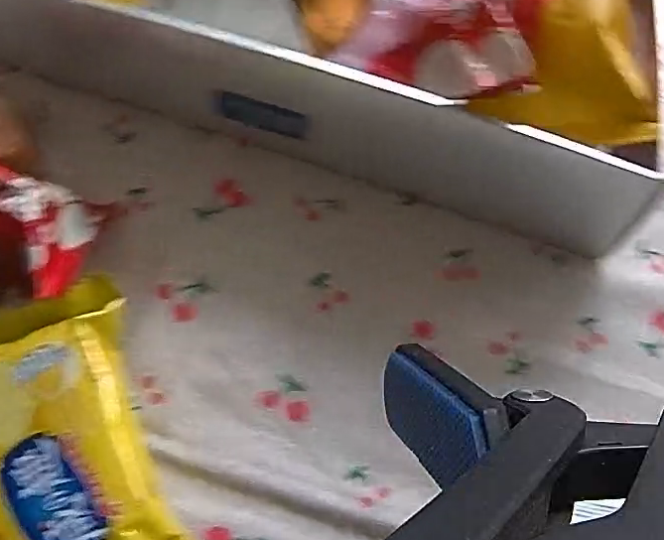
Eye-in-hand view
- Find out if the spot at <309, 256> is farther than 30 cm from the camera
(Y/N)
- N.
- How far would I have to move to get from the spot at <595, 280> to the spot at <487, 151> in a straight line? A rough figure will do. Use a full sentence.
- A string stretched from the spot at <595, 280> to the spot at <487, 151> would measure 6 cm.
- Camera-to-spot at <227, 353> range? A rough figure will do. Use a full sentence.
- The camera is separated from the spot at <227, 353> by 20 cm.
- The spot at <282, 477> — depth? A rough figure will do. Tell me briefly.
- The camera depth at the spot at <282, 477> is 18 cm.
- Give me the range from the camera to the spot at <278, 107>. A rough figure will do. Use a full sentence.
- From the lens, the spot at <278, 107> is about 21 cm away.
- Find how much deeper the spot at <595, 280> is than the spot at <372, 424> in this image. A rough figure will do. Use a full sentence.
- Measured from the camera, the spot at <595, 280> sits behind the spot at <372, 424> by 3 cm.
